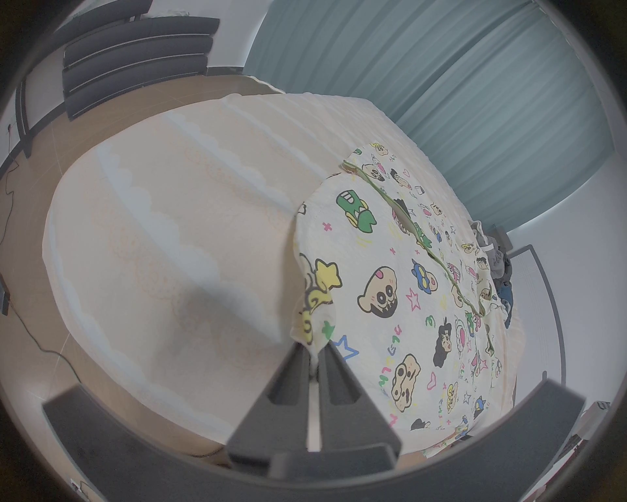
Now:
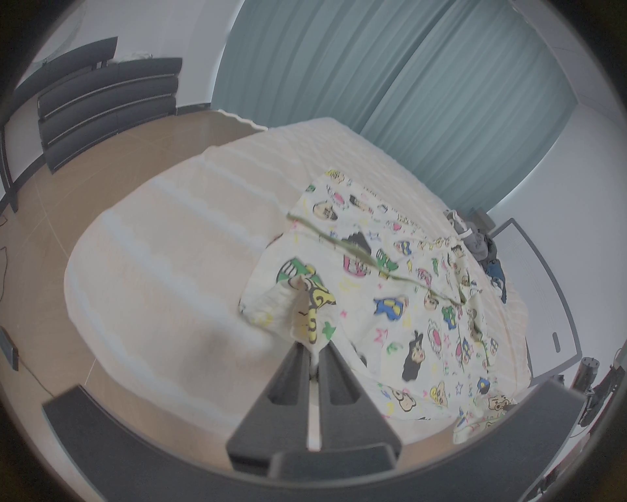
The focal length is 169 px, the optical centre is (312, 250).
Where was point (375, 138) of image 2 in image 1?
[409, 131]
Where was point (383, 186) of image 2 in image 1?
[417, 177]
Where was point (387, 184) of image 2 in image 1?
[421, 176]
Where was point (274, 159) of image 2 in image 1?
[307, 118]
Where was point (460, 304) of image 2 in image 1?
[479, 315]
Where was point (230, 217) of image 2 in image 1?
[245, 160]
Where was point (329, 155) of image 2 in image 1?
[365, 131]
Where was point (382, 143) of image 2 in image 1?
[416, 137]
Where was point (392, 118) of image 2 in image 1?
[431, 113]
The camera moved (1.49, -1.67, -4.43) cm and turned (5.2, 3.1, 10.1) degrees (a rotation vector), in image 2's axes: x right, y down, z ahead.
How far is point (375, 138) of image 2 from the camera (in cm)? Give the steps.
Same point in image 1: (409, 131)
Lens distortion: too large to triangulate
Depth by eye ≈ 126.6 cm
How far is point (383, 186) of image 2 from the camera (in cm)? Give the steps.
Same point in image 1: (417, 177)
Lens distortion: too large to triangulate
Depth by eye ≈ 49.6 cm
